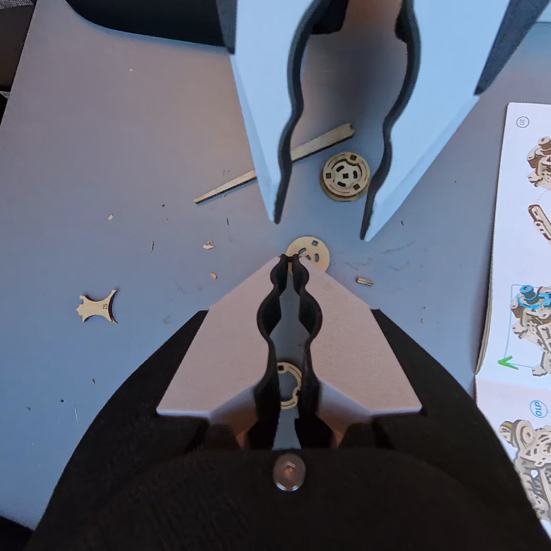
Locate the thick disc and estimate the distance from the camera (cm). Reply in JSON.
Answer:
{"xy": [345, 175], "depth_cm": 15.8}

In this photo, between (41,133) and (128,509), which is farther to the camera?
(41,133)

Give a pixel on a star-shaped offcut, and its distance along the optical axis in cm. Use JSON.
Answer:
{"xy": [96, 308], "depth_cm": 17.7}

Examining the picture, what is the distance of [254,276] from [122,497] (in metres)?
0.079

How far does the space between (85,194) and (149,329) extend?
0.324ft

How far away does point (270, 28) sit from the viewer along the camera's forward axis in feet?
0.285

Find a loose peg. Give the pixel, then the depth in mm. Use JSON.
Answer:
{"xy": [365, 282], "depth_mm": 151}

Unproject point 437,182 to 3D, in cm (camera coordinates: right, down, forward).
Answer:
(9.3, -5.2, 15.1)

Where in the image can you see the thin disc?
(308, 253)

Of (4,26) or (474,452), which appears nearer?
(474,452)

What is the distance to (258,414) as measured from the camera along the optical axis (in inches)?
2.86

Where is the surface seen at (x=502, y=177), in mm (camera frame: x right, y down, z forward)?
(126, -54, 145)

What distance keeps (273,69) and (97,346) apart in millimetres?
178

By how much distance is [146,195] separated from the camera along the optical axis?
0.181 metres

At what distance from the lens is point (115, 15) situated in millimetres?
186

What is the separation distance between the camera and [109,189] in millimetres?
186

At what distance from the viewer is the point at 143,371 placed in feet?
0.249

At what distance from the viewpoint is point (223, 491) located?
48 millimetres

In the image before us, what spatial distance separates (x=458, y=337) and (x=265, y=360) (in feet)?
0.397

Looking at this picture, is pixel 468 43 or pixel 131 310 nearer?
pixel 468 43

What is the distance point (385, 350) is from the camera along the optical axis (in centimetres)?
7.7
